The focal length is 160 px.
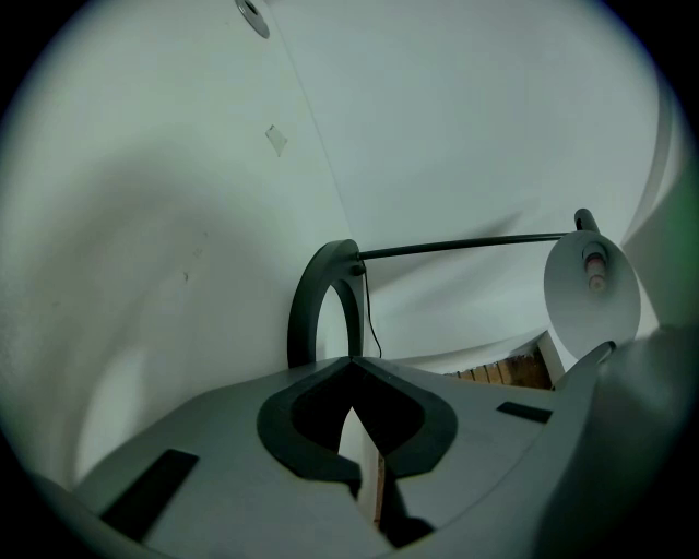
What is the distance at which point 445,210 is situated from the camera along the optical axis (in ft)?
0.87

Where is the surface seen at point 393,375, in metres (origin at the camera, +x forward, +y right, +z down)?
(0.076, 0.023, 0.050)

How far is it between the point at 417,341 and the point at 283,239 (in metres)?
0.46

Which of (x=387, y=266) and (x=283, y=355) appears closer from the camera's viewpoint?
(x=283, y=355)

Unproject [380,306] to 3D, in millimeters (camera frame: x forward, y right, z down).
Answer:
(468, 93, 82)

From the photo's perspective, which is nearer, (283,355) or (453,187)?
(283,355)

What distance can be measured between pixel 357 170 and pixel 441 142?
138 millimetres

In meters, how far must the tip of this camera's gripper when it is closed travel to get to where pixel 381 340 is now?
0.40

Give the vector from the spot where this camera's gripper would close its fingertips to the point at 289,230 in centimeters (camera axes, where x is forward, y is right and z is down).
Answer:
(1.2, -5.4, -9.0)

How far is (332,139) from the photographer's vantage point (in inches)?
7.71

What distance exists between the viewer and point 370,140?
0.643 feet

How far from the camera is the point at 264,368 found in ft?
0.24

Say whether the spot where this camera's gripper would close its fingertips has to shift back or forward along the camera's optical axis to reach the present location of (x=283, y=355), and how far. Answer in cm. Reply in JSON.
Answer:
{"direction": "back", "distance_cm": 2.6}

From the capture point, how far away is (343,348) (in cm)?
17.4

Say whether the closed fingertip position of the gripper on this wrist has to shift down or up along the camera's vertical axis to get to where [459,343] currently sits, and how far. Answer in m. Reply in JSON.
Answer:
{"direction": "down", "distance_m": 0.133}

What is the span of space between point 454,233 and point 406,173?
16.1cm

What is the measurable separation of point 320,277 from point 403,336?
423 mm

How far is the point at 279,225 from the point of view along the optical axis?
11.3 centimetres

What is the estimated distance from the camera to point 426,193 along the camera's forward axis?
9.79 inches

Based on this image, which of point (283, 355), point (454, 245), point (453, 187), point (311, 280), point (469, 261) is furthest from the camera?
point (469, 261)

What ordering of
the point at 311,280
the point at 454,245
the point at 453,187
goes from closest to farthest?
the point at 311,280, the point at 454,245, the point at 453,187

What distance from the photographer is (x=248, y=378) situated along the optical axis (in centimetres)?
7.0

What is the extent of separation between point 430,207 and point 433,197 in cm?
2.1

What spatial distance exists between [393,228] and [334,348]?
242 millimetres

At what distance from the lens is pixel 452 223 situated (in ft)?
0.93

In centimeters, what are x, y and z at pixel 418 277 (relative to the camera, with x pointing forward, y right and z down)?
(38.5, 17.2, -0.1)

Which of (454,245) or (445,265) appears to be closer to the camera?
(454,245)
